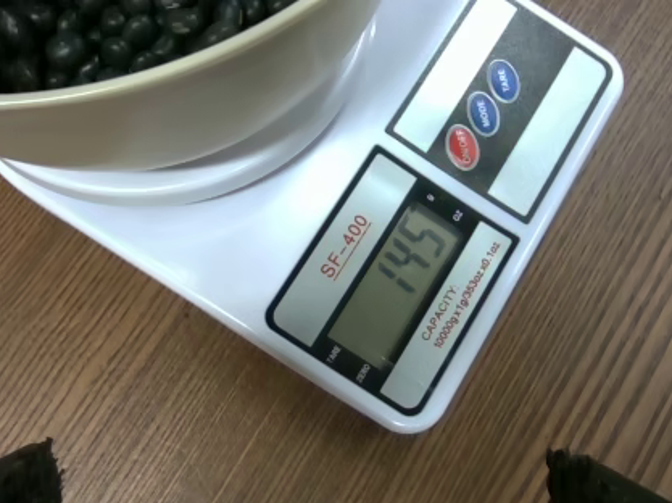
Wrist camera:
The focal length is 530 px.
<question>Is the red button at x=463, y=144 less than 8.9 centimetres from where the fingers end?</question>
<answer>No.</answer>
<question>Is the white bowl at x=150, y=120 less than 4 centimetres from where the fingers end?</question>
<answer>No.</answer>
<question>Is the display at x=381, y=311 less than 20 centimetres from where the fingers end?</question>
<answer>Yes.</answer>
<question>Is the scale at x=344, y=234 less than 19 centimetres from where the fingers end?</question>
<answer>Yes.</answer>
